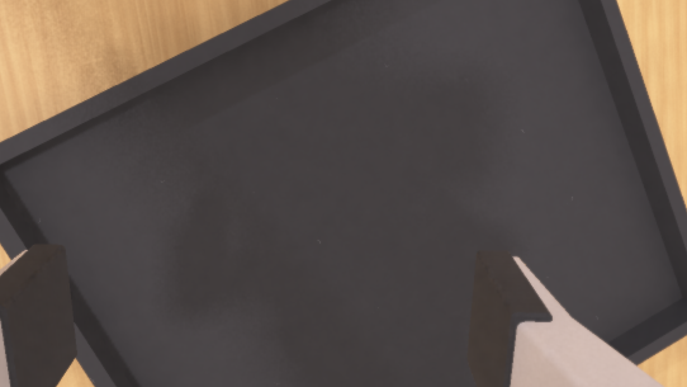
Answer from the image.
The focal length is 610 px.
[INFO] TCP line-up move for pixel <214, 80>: 1.2 in to the left, 1.1 in up.
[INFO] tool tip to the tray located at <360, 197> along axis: 4.6 in.
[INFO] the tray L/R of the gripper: Right.
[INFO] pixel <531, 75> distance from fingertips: 6.7 in.
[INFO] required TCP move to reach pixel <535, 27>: 3.8 in to the right, 1.8 in up, 5.5 in forward.
